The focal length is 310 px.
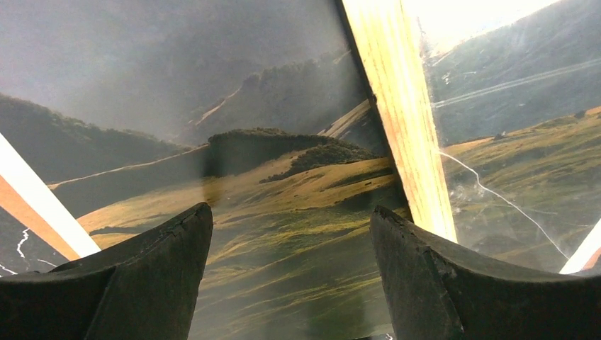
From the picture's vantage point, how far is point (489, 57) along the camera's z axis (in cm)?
10.9

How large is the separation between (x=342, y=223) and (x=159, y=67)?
4.44 inches

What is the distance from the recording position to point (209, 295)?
0.204 m

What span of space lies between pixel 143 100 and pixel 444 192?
0.457 feet

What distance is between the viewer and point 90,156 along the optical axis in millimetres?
132

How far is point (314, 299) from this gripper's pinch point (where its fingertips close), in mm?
96

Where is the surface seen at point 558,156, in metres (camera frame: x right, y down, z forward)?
(0.120, -0.008, 0.138)

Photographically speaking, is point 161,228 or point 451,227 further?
point 451,227

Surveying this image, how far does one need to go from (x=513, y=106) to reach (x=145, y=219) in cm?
17.6

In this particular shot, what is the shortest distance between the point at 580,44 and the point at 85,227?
229 millimetres

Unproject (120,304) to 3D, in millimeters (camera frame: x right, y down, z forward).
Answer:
(-41, 31, 71)

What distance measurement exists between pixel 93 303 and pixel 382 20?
0.362 ft

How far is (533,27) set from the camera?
10.3 cm

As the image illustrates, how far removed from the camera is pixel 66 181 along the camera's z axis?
14.0 centimetres

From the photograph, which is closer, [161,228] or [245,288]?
[161,228]

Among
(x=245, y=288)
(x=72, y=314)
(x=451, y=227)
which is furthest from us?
(x=245, y=288)

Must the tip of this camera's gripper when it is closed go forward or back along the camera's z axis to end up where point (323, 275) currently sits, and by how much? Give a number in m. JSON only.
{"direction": "forward", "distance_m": 0.045}

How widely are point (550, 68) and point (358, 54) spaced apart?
0.237ft

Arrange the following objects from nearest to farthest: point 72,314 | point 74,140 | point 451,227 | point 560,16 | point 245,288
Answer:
1. point 72,314
2. point 560,16
3. point 74,140
4. point 451,227
5. point 245,288

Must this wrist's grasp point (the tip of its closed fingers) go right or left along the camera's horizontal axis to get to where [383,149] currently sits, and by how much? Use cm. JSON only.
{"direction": "right", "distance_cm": 4.1}

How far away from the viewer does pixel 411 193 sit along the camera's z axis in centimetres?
14.6

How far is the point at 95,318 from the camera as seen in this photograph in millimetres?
62

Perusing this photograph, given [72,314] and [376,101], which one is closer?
[72,314]

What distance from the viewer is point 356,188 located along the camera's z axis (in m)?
0.149

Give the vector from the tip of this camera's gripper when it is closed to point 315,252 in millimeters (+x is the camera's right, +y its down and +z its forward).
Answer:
(14, 29, 30)

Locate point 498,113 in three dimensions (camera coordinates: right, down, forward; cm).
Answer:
(8.3, -2.4, 12.4)

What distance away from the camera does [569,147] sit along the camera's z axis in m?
0.135
